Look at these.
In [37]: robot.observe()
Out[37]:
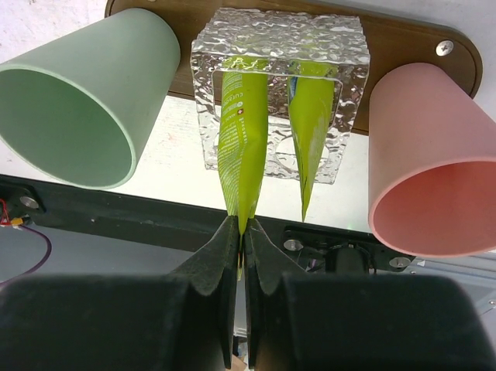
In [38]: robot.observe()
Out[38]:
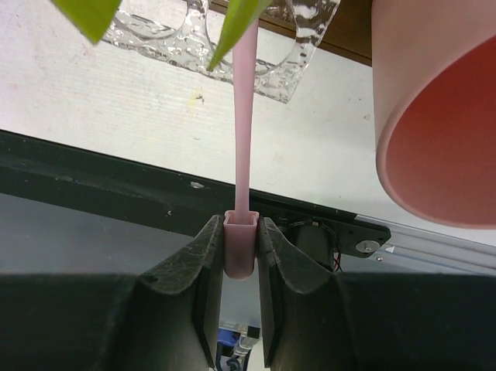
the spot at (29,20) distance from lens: 0.24m
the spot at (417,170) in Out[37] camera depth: 0.15m
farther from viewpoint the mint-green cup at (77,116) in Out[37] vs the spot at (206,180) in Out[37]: The spot at (206,180) in Out[37]
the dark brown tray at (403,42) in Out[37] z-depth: 0.23m
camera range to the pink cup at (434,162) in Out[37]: 0.14m
